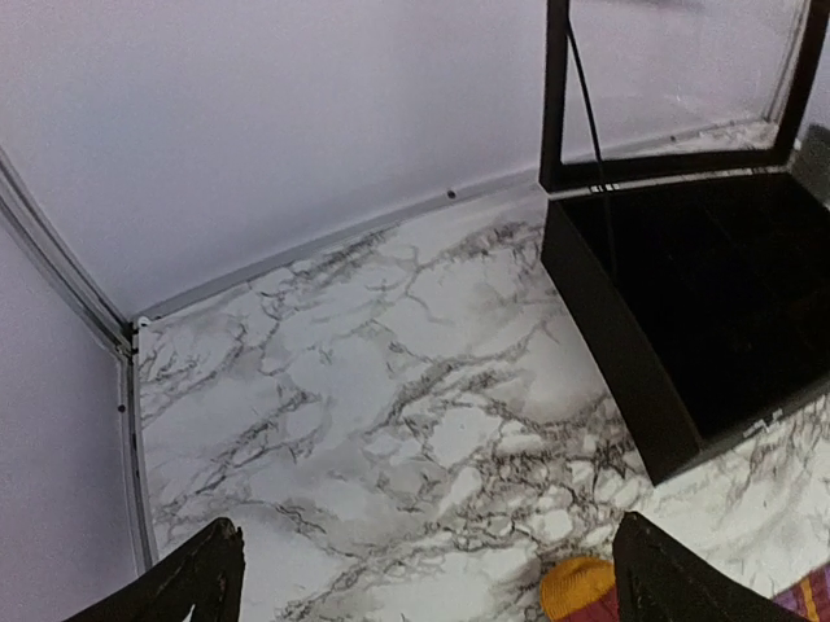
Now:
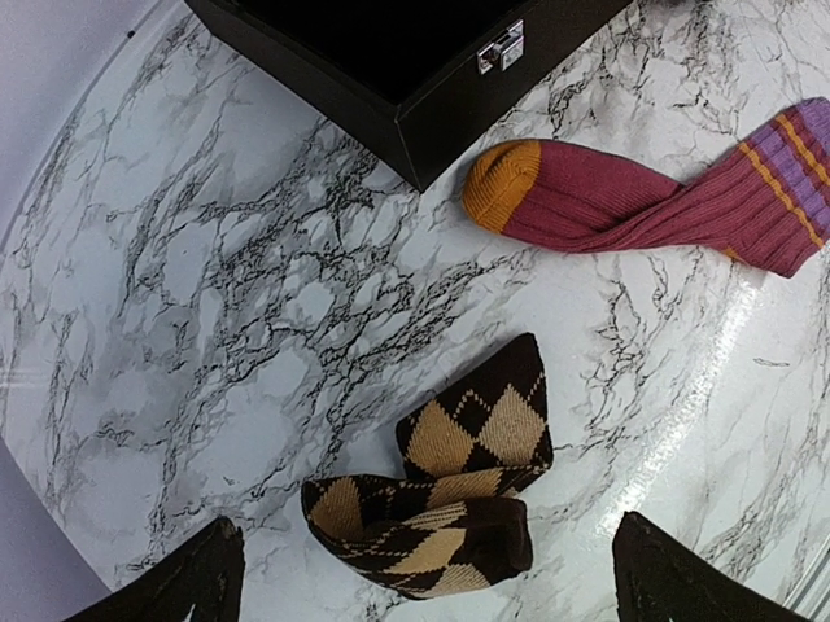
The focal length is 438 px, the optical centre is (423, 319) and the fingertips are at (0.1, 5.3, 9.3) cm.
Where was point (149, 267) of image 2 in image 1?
[420, 416]
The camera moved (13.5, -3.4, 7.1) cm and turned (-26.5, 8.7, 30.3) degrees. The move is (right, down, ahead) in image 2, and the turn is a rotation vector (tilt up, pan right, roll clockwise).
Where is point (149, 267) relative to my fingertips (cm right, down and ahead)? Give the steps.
Same point in image 1: (420, 416)
Lens distortion: too large to triangulate
Estimated depth ~ 26.1 cm
Right of the camera ~ -18.9 cm
Down from the camera ~ -3.6 cm
Offset = (right, down, depth) - fingertips = (-18.9, -3.6, 26.1) - (0.1, 5.3, 9.3) = (-19.0, -8.9, 16.8) cm
Is that point where the fingertips would close? no
